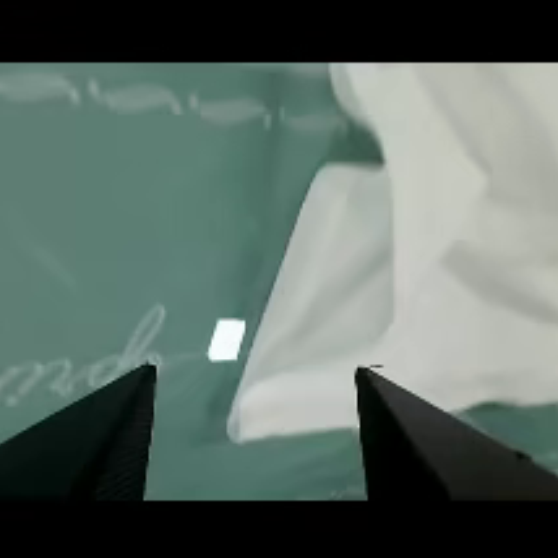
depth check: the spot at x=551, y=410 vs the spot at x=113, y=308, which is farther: Looking at the spot at x=551, y=410 and the spot at x=113, y=308, the one further back is the spot at x=551, y=410.
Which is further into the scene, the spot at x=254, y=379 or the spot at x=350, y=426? When the spot at x=254, y=379 and the spot at x=350, y=426 are compared by camera distance, the farther is the spot at x=350, y=426.
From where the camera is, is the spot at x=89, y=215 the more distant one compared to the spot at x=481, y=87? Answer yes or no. No.
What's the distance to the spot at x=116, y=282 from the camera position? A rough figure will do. The image puts the spot at x=116, y=282 at a depth of 24 centimetres.
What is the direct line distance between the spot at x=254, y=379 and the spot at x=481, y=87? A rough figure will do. The straight-line distance between the spot at x=254, y=379 and the spot at x=481, y=87 is 16 centimetres.
